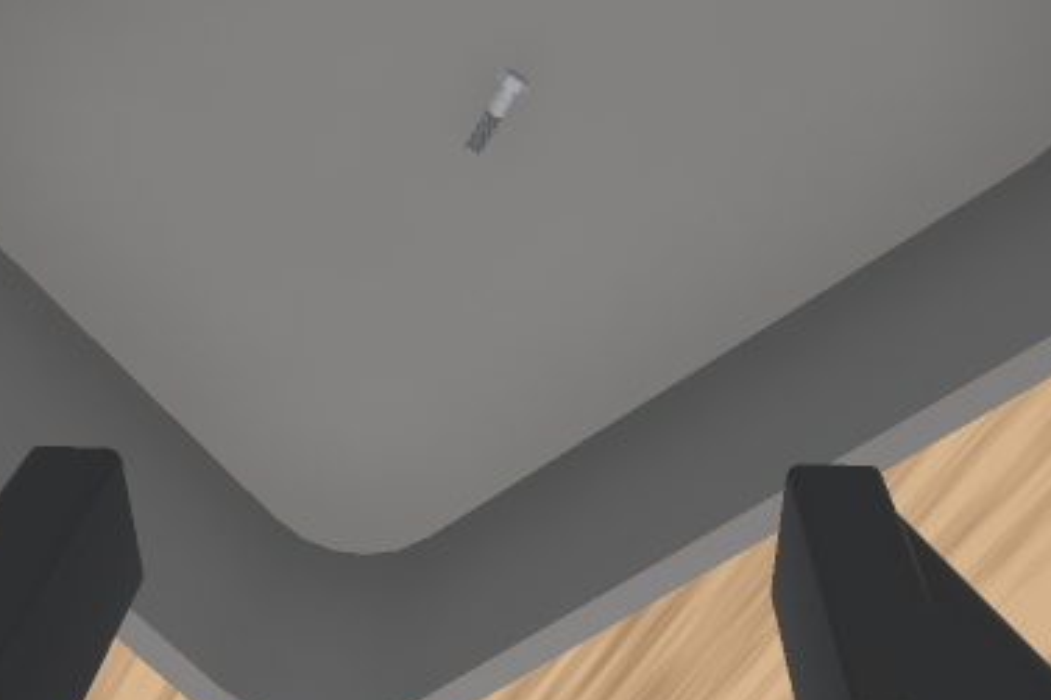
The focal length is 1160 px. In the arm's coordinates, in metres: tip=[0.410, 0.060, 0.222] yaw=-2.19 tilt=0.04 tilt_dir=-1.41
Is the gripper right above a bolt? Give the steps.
Bolt: at (497, 107)
Where the gripper would land: (496, 112)
Gap right in the picture: about 0.000 m
Gap up in the picture: about 0.001 m
Picture right, in the arm's axes = (cos(yaw), sin(yaw)) = (cos(-2.19), sin(-2.19)) = (-0.580, -0.814)
Picture up, in the arm's axes = (-sin(yaw), cos(yaw)) = (0.814, -0.580)
Move = gap right * picture right + gap up * picture up = 0.000 * (-0.580, -0.814) + 0.001 * (0.814, -0.580) = (0.001, -0.001) m
New position = tip + move = (0.410, 0.060) + (0.001, -0.001) = (0.411, 0.059) m
Distance to move = sqrt(0.001^2 + (-0.001)^2) = 0.001 m
Lined up (within 0.02 m)? 0.001 < 0.02, so yes
